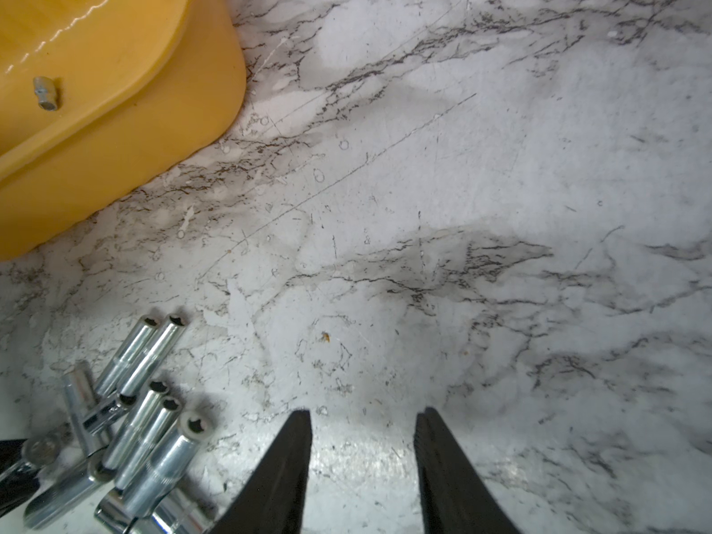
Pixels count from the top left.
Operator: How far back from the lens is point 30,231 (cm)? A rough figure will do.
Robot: 18
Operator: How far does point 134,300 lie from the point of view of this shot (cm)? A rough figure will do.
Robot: 19
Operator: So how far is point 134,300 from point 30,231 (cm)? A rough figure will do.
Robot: 7
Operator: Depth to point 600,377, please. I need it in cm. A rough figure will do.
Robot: 13
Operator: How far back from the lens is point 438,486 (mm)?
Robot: 74
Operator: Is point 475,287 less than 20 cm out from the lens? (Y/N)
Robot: Y.
